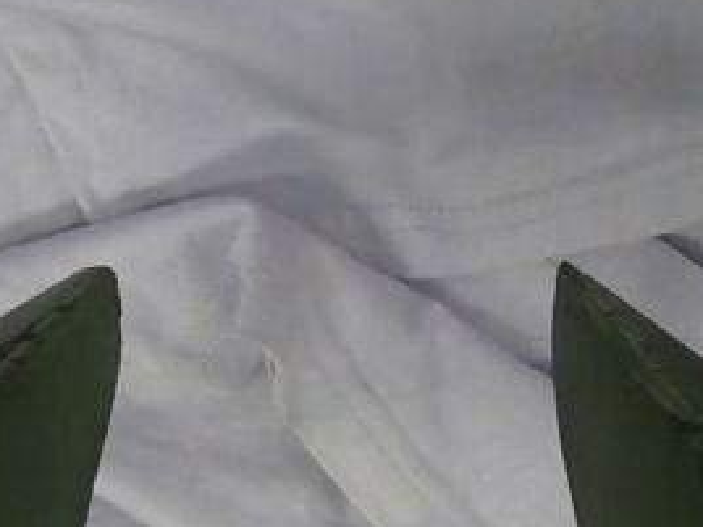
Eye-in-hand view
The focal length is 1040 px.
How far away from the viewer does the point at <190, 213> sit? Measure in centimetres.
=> Close to 23.9 centimetres.
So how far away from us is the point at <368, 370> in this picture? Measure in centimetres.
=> Looks like 26.2 centimetres.
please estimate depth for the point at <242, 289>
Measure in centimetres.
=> Around 24.8 centimetres.
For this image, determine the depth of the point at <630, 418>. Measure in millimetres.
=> It's roughly 105 millimetres from the lens.
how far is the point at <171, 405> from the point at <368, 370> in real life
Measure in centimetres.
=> I'd say 4.9 centimetres.
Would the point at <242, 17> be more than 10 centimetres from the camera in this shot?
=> Yes
